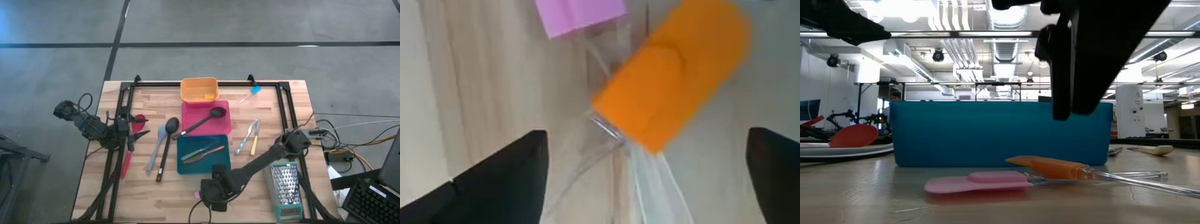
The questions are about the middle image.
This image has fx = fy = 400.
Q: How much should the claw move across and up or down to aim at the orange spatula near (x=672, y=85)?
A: Right: 0.3 in, up: 0.2 in.
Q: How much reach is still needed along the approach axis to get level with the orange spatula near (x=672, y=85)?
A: Approximately 1.4 in.
